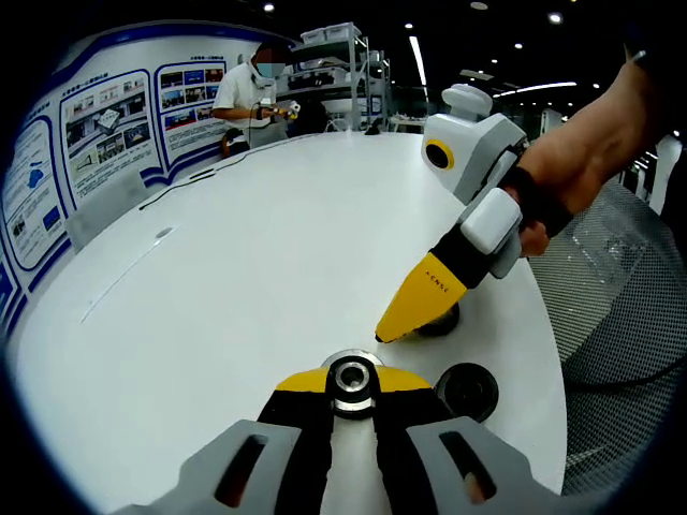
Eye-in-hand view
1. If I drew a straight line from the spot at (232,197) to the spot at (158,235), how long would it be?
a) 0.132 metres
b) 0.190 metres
b)
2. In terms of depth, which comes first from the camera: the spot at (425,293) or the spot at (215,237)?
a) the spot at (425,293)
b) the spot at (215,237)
a)
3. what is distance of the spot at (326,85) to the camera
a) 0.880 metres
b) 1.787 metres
b)
